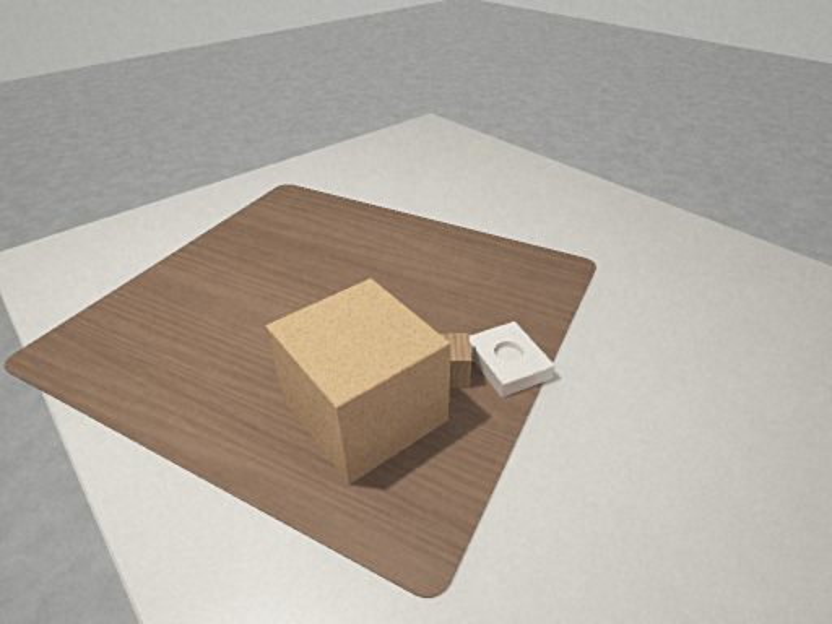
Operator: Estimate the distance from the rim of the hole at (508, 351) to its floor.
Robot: 0.7 cm
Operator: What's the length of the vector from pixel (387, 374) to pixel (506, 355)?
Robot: 15.0 cm
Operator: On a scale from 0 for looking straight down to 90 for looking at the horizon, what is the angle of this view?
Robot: 50 degrees
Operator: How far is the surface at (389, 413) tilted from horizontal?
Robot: 90 degrees
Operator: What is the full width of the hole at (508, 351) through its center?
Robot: 2.4 cm
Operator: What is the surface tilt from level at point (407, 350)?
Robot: 0 degrees
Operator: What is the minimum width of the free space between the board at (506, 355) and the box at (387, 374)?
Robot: 4.9 cm
